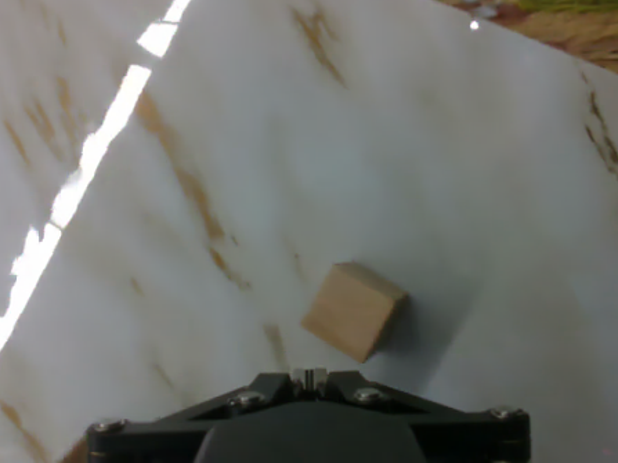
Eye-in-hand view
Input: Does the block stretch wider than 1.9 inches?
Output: nope
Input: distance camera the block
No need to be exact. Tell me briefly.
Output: 10 inches or so.
